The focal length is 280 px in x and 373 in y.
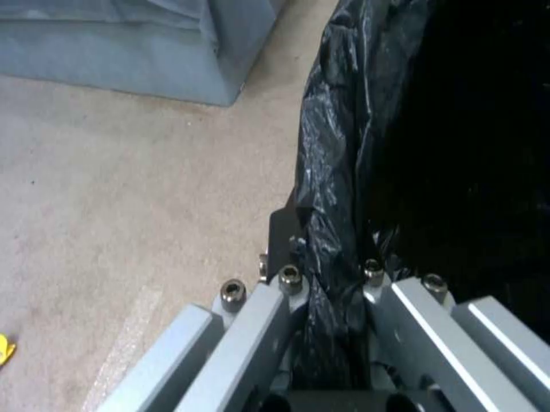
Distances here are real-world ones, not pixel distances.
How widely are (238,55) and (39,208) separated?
1.828ft

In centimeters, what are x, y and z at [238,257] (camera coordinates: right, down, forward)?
(-6.6, 6.5, 50.8)

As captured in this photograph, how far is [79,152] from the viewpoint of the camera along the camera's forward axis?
29.15 inches

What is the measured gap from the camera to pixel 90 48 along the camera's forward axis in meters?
0.735

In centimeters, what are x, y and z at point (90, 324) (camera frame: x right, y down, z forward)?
(-33.5, 15.6, 50.8)

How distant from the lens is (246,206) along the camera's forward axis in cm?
55.8

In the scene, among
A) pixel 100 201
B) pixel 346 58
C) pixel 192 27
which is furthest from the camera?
pixel 100 201

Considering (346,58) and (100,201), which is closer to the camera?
(346,58)

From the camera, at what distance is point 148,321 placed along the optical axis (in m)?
0.486

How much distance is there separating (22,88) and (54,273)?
689 millimetres

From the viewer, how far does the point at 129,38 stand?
0.652 m

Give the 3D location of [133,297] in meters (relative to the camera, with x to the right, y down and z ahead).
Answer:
(-0.260, 0.121, 0.514)

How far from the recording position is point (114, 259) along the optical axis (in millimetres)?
562

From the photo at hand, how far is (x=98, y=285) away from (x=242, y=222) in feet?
0.965

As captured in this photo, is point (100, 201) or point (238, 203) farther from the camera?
point (100, 201)

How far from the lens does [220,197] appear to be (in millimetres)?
580

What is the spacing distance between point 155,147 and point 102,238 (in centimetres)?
19.9

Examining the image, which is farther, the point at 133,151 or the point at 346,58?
the point at 133,151

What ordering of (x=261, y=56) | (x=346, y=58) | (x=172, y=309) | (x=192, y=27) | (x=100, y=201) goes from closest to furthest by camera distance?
(x=346, y=58)
(x=172, y=309)
(x=192, y=27)
(x=100, y=201)
(x=261, y=56)

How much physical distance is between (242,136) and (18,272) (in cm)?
53.1

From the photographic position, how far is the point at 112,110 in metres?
0.794

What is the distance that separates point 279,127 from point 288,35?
27.0 centimetres

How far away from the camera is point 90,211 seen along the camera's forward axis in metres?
0.636
